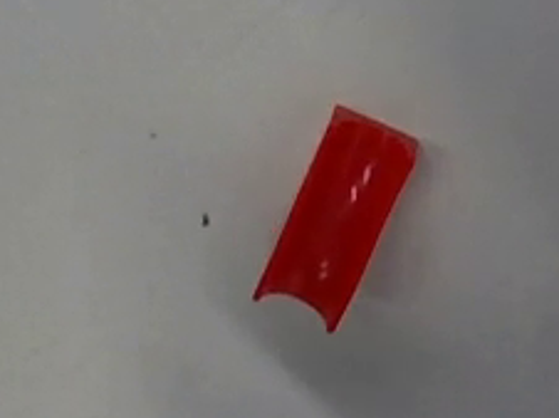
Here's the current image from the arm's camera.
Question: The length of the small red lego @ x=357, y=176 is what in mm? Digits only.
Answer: 32

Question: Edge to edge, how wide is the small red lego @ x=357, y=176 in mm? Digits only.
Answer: 15

